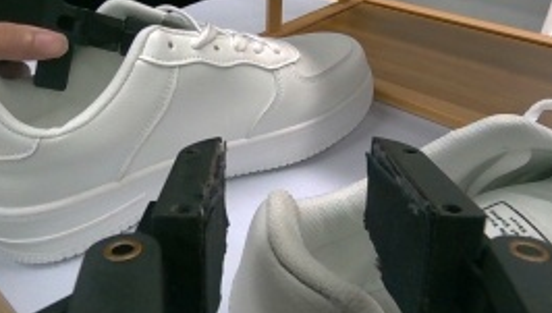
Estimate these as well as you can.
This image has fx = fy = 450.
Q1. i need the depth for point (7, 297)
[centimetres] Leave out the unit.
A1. 22.8

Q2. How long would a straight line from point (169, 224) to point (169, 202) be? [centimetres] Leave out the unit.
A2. 0.5

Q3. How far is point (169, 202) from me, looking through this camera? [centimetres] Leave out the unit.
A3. 7.7

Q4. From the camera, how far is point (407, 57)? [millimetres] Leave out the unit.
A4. 446

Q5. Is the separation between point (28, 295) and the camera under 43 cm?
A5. yep

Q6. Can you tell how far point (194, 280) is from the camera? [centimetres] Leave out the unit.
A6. 7.6

